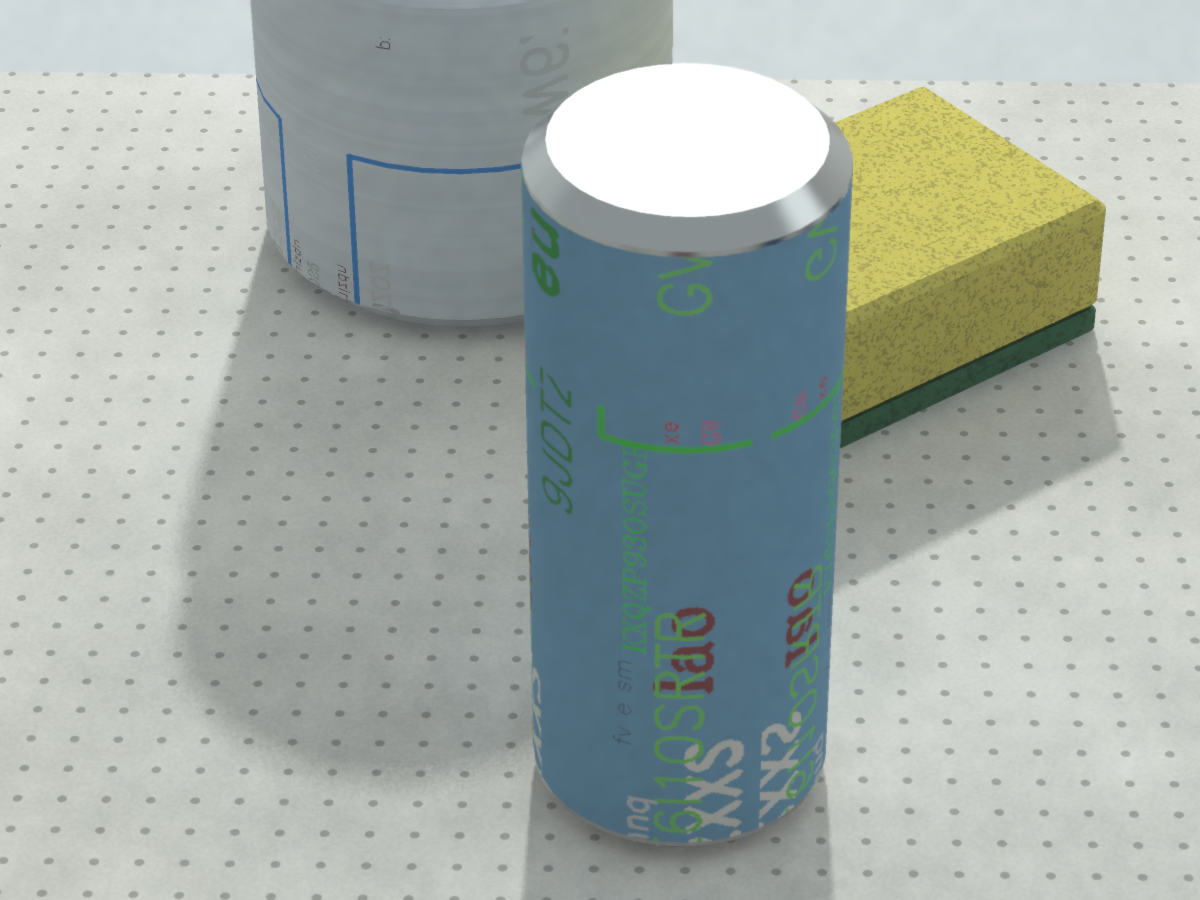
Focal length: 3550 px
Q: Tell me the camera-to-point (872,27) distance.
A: Approximately 2.097 m
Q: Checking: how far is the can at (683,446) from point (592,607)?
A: Approximately 0.041 m
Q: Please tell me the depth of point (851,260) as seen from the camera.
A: Approximately 0.716 m
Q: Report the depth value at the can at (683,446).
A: Approximately 0.569 m
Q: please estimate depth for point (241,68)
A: Approximately 2.063 m
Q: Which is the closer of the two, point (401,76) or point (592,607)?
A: Point (592,607)
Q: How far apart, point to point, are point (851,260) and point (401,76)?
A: Approximately 0.098 m
